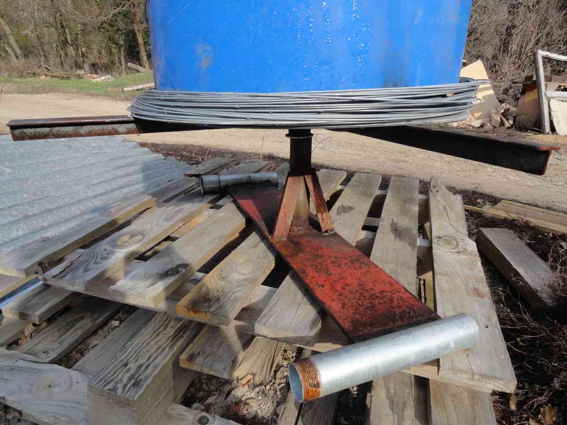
Operator: I'm about to grab the short metal tube @ (381, 356). How wide is it?
Robot: 5.5 cm
Operator: Next: overall length of the coil of galvanized wire @ (310, 106).
Robot: 55.6 cm
Operator: How long is the short metal tube @ (381, 356), measured along its longest visible side?
Robot: 27.8 cm
